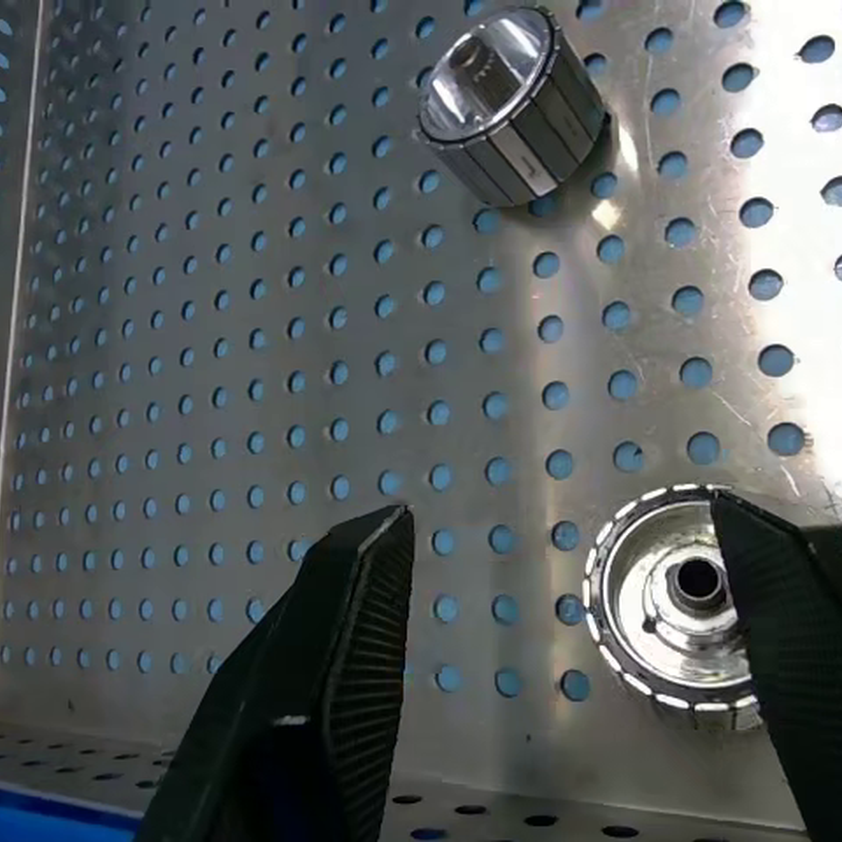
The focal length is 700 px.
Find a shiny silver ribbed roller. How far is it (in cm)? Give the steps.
Location: (511, 106)
Endpoints: (462, 37), (558, 181)
Span in pixels = sqrt((558 - 462)^2 + (181 - 37)^2) = 173 px
Physical span: about 4.3 cm
Distance = focal length * physical span / span in pixels = 700 * 4.3 / 173 = 17.4 cm
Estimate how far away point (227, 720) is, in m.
0.06
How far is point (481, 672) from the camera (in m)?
0.18
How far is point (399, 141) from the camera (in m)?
0.22
